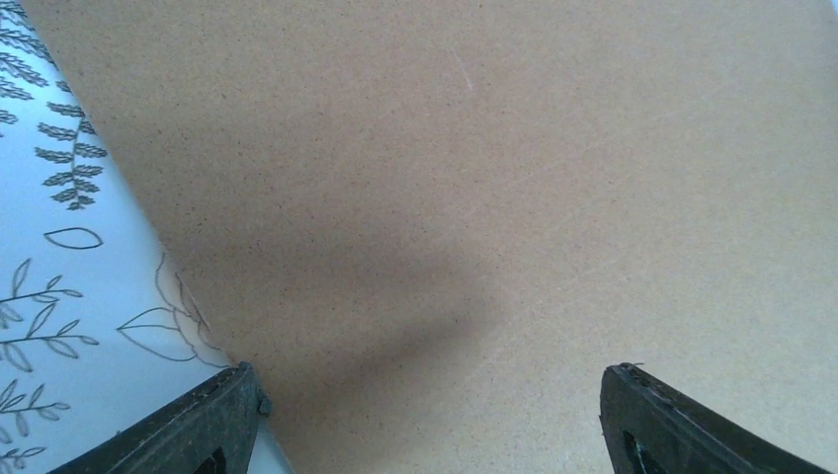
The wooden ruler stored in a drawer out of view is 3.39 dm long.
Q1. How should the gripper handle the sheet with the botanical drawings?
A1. It should grasp the sheet gently near an edge to avoid creasing or tearing it.

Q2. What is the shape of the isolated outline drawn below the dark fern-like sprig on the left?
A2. It has the shape of a leaf, elongated and pointed at one end.

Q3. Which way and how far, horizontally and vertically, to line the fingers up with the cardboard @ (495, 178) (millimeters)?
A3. 21 mm to the right, 30 mm up

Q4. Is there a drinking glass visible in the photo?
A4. No, there is no drinking glass visible in the photo.

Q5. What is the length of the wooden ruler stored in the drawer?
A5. The wooden ruler is 3.39 dm long.

